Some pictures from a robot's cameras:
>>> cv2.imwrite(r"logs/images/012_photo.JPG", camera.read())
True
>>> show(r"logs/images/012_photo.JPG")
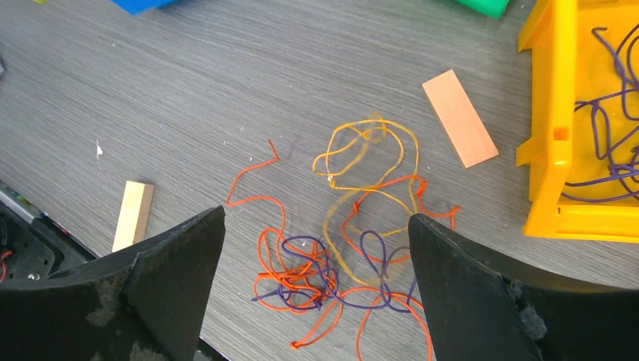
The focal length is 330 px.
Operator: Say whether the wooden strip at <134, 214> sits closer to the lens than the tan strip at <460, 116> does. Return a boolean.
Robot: False
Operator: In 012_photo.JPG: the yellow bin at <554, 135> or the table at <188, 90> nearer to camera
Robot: The yellow bin.
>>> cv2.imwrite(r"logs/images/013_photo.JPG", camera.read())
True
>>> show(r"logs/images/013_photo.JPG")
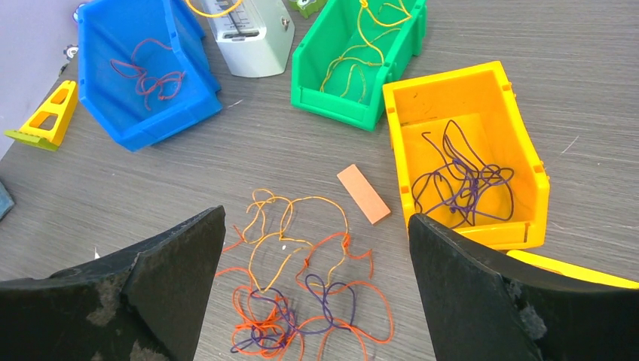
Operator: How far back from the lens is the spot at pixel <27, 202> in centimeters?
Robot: Around 52.7 cm.
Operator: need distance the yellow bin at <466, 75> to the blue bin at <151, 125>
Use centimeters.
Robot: Around 40.3 cm.
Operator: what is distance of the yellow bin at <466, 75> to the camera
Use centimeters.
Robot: Around 33.0 cm.
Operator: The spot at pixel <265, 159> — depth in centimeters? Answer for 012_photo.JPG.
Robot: Around 30.6 cm.
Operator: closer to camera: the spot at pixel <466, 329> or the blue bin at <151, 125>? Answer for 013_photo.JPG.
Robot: The spot at pixel <466, 329>.
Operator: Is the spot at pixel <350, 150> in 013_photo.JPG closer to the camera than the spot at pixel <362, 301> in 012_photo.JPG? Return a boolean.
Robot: False
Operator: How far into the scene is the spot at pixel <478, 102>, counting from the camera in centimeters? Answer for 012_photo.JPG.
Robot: Around 25.5 cm.
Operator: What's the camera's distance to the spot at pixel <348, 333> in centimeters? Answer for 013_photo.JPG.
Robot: Around 33.6 cm.
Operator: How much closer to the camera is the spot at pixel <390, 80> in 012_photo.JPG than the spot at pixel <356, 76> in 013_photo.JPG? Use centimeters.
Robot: 17.8 cm.
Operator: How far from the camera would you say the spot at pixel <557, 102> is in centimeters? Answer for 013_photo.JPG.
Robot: Around 37.5 cm.
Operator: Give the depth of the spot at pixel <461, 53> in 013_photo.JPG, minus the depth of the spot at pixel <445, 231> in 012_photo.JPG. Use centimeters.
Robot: 31.7 cm.
